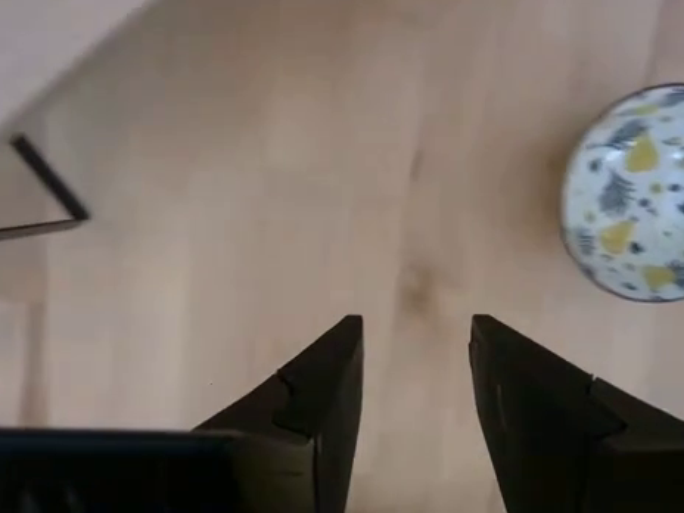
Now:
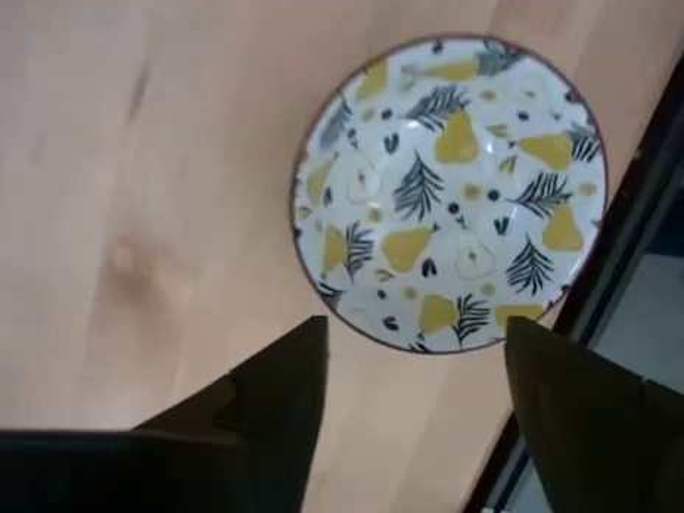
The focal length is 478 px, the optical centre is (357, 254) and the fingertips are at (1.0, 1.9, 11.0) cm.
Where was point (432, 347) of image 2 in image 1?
[665, 296]
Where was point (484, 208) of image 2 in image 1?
[668, 198]
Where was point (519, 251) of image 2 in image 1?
out of view
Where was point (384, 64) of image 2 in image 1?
[606, 117]
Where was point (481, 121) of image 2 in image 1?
[659, 137]
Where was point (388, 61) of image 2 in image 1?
[609, 114]
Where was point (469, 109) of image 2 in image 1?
[650, 131]
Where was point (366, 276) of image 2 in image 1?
[597, 259]
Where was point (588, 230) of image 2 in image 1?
out of view
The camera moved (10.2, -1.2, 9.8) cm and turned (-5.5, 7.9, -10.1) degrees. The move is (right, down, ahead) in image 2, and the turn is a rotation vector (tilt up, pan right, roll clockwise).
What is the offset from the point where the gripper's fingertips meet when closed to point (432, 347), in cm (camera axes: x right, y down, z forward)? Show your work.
In image 1: (665, 296)
Lens distortion: small
Corrected for the turn = (665, 296) rotated by (5.5, -7.9, 10.1) degrees = (570, 292)
Disparity in x = 570 - 432 = 138 px
Pixels from centre = 570 - 357 = 213 px
Depth = (focal length · move right - pixels from centre · move ahead) / disparity = (478 · 10.2 - 213 · 9.8) / 138 = (4875.6 - 2087.4) / 138 = 2788.2 / 138 = 20.2 cm
Right of the camera = (x - centre x) · depth / focal length = (432 - 357) · 20.2 / 478 = 3.2 cm
Down from the camera = (y - centre y) · depth / focal length = (347 - 254) · 20.2 / 478 = 3.9 cm
From the fingertips = (right, down, depth) - fingertips = (3.2, 3.9, 20.2) - (1.0, 1.9, 11.0) = (2.2, 2.0, 9.2) cm
If I closed now, would that point be between the fingertips? no
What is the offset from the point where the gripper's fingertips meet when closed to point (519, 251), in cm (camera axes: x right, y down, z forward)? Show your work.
In image 1: out of view, so can't triangulate
Estimated depth ≈ 21.2 cm
Right of the camera = (x - centre x) · depth / focal length = (519 - 357) · 21.2 / 478 = 7.2 cm
Down from the camera = (y - centre y) · depth / focal length = (251 - 254) · 21.2 / 478 = -0.1 cm
From the fingertips = (right, down, depth) - fingertips = (7.2, -0.1, 21.2) - (1.0, 1.9, 11.0) = (6.2, -2.0, 10.2) cm
If I closed now, would that point be between the fingertips? no
